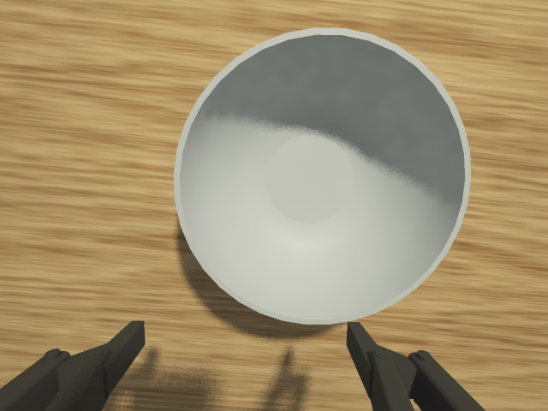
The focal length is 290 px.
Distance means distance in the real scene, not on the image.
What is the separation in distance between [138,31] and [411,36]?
17.0cm

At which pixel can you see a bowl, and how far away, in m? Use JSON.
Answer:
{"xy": [322, 175], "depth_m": 0.195}

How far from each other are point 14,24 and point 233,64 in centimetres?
15.4

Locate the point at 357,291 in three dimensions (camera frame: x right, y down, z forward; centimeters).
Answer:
(4.9, 5.1, 17.3)

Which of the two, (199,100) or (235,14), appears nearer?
(199,100)

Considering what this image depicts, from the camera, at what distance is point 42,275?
20.9cm

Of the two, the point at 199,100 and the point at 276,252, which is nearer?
the point at 199,100

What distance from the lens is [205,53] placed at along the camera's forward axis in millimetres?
184

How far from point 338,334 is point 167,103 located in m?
0.20

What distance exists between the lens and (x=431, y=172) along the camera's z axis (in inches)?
6.53

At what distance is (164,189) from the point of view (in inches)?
7.84

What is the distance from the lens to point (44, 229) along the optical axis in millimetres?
203

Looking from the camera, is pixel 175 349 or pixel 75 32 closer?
pixel 75 32

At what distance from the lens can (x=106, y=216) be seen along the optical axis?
20.2 centimetres

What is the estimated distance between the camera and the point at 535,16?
0.18 m

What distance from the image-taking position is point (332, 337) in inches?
8.72

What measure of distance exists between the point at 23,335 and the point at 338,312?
0.23 metres

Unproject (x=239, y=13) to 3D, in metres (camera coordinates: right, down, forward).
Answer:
(-0.021, -0.118, 0.180)
